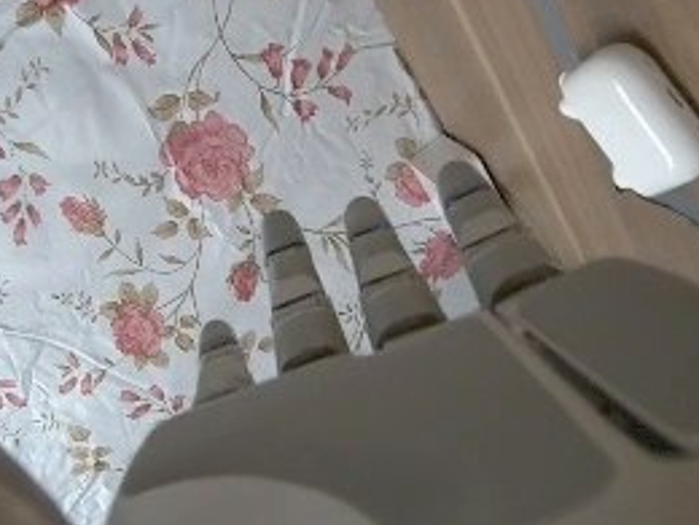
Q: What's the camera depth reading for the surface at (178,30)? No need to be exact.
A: 49 cm.
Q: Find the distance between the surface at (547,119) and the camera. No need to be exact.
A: 39 cm.
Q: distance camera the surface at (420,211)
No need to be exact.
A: 63 cm.
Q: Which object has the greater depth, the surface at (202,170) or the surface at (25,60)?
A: The surface at (202,170).
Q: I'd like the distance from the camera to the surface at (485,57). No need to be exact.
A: 41 cm.
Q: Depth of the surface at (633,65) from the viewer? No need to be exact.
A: 25 cm.
